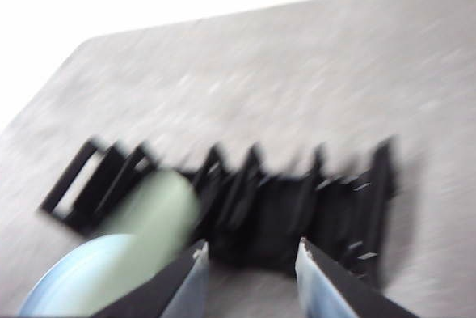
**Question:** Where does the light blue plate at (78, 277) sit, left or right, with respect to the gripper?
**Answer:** left

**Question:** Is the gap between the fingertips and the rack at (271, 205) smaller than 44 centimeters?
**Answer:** Yes

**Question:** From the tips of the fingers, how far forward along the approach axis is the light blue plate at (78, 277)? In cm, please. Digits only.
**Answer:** 23.5

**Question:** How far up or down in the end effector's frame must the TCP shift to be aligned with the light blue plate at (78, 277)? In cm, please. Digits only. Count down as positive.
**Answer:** 18.6

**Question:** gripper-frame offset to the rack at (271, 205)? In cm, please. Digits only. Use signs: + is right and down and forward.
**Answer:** 2.2, 10.6, 26.0

